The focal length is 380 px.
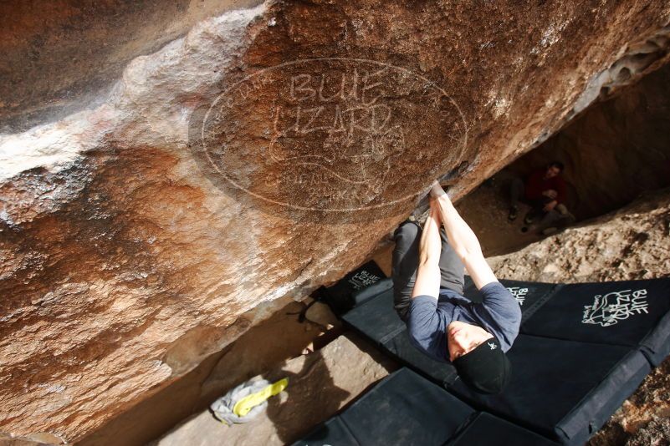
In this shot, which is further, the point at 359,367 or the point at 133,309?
the point at 359,367

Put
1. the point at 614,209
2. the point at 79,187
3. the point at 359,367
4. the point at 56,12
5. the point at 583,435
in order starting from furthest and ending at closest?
the point at 614,209 > the point at 359,367 > the point at 583,435 > the point at 56,12 > the point at 79,187

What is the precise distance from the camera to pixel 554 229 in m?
3.72

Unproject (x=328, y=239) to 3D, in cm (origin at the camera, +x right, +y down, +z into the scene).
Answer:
(-3, 7, 167)

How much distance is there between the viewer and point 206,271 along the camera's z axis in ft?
4.63

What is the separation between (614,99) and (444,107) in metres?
3.02

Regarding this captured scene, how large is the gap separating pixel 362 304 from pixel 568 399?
1489 millimetres

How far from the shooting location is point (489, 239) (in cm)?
394

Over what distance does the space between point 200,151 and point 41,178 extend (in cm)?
37

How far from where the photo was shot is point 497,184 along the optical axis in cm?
438

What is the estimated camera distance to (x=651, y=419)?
65.5 inches

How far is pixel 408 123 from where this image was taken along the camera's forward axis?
1.34 metres

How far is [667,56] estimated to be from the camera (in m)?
2.31

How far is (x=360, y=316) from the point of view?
9.16 ft

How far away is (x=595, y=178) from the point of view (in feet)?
12.3

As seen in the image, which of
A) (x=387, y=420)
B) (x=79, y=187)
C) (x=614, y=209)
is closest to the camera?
(x=79, y=187)

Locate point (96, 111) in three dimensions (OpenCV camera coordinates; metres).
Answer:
(-0.57, -0.27, 0.92)

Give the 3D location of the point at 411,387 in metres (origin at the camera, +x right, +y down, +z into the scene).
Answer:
(0.44, 0.94, 2.18)

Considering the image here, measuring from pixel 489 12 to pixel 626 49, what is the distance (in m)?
1.40

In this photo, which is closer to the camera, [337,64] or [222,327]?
[337,64]

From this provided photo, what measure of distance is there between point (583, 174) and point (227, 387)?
3.82 metres

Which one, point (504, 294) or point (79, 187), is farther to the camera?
point (504, 294)

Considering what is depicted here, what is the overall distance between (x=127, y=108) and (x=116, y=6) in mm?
492
